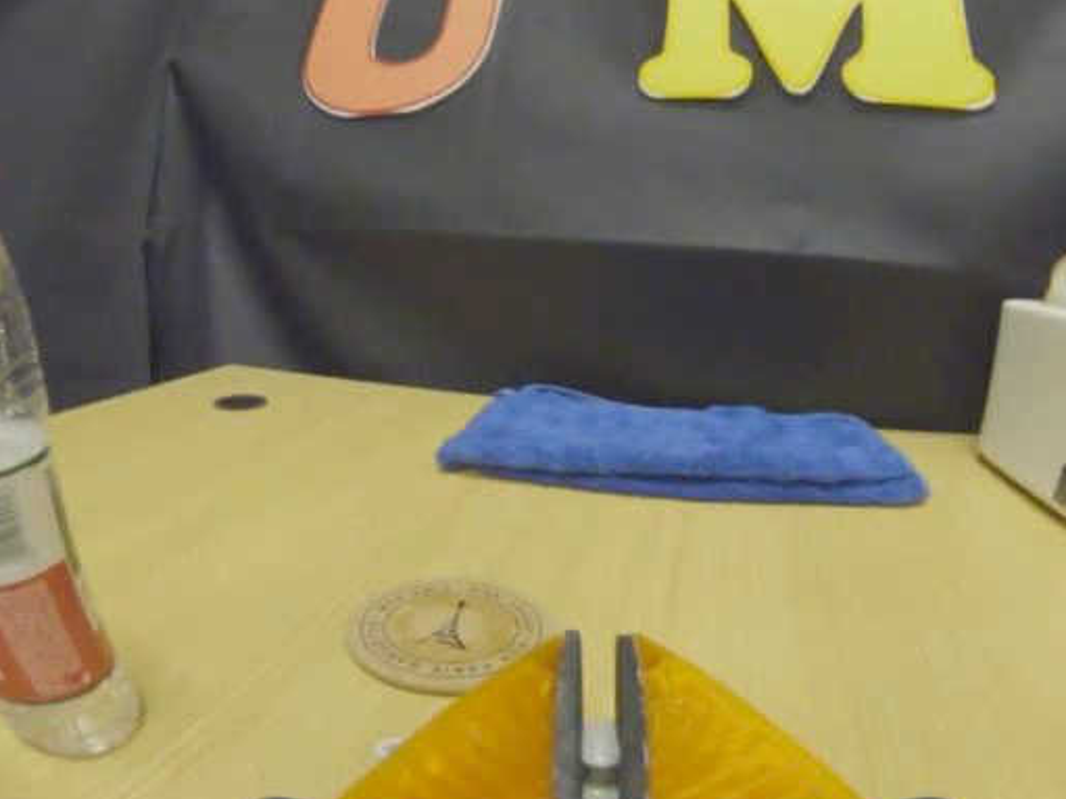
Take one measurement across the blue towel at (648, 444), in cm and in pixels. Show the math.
Actual size ≈ 36.8 cm
Opposite edges: (464, 427), (915, 470)
Size in pixels = √((915 − 464)² + (470 − 427)²) = 453 px
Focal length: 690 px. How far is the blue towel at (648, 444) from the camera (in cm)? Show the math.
Depth = focal length × actual size ÷ size in pixels = 690 × 36.8 ÷ 453 = 56.1 cm
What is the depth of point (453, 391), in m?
0.80
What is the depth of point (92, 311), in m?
0.79
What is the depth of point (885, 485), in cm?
47.8
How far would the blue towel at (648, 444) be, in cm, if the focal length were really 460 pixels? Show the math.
Depth = focal length × actual size ÷ size in pixels = 460 × 36.8 ÷ 453 = 37.4 cm
